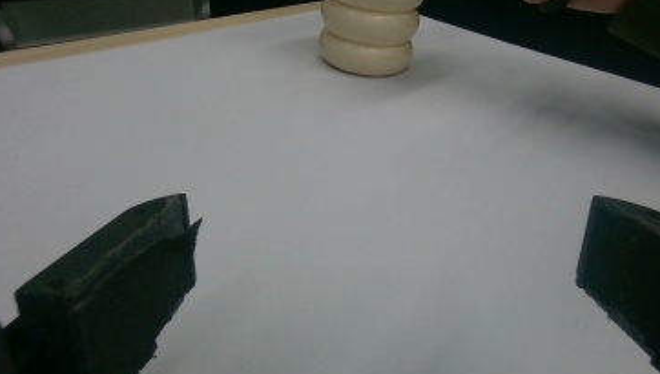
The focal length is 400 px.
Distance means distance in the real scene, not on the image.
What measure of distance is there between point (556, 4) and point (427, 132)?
0.183 meters

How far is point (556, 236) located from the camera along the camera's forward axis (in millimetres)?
243

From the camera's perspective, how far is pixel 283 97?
354 millimetres

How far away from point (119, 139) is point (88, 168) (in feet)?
0.116

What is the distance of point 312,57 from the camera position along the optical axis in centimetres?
43.2

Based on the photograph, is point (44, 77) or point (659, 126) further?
point (659, 126)

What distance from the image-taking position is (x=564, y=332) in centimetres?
18.9

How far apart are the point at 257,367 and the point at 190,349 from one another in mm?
29

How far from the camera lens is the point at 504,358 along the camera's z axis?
0.577ft

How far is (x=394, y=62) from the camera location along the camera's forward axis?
40.1 centimetres

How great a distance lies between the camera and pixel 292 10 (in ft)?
2.061

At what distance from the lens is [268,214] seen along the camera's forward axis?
9.28 inches

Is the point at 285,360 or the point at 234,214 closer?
the point at 285,360

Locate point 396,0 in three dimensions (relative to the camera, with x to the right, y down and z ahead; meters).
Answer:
(0.061, -0.171, 0.359)

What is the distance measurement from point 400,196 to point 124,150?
0.611 ft

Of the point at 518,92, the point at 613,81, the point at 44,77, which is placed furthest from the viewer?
the point at 613,81

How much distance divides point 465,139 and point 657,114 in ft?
0.850

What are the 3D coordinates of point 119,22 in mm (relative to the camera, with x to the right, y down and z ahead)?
(-838, -655, 1607)

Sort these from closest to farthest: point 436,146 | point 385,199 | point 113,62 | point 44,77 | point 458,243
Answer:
point 458,243
point 385,199
point 436,146
point 44,77
point 113,62

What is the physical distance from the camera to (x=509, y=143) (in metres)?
0.329

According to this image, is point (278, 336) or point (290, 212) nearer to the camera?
point (278, 336)

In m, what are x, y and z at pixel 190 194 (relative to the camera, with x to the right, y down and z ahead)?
(-0.083, 0.004, 0.242)

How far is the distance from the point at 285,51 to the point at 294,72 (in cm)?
5.5
